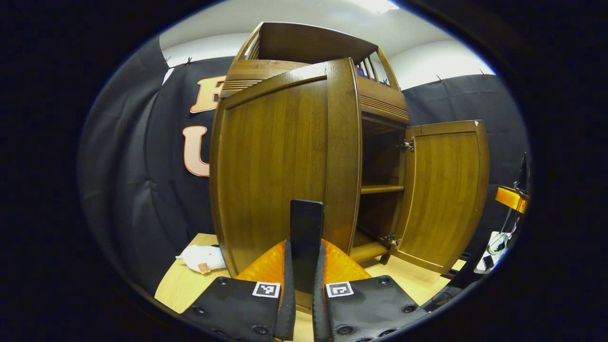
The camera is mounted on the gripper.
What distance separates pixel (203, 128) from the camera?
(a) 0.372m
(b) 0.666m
b
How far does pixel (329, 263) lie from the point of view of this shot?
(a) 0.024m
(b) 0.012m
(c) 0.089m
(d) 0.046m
c
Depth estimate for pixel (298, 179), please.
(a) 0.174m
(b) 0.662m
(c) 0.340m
a
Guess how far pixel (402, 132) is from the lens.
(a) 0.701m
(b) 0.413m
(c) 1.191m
b
